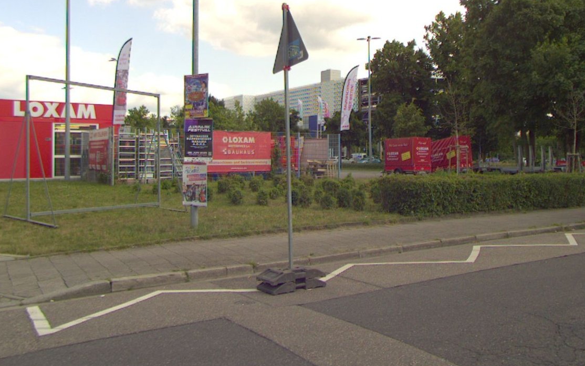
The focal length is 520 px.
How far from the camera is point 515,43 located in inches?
1223

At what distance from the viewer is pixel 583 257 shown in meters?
7.80

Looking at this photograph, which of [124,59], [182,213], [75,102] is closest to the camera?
[182,213]

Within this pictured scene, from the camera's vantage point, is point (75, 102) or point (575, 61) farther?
point (575, 61)

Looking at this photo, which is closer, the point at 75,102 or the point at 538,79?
the point at 75,102

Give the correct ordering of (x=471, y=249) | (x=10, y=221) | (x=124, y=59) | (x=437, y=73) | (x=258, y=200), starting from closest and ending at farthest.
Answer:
(x=471, y=249) < (x=10, y=221) < (x=258, y=200) < (x=124, y=59) < (x=437, y=73)

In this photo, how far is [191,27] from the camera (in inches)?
402

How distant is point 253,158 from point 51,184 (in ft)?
28.4

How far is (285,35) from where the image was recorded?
21.3 ft

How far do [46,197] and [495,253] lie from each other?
12243 mm

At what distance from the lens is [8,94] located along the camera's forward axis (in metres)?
22.7

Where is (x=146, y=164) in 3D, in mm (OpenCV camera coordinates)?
(-6018, -722, 21097)

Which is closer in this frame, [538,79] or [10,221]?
[10,221]

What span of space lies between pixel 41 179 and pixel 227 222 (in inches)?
551

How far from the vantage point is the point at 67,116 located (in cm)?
2416

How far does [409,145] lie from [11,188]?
819 inches

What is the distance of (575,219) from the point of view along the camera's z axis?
12.5 metres

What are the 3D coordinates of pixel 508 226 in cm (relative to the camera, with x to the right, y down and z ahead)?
(450, 86, 1102)

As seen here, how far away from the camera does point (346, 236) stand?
948 cm

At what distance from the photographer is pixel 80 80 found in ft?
39.0

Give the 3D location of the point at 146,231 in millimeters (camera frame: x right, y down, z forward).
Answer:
(-2627, 830, 9277)

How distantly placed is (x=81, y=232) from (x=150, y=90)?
5586 millimetres

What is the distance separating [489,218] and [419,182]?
1.74m
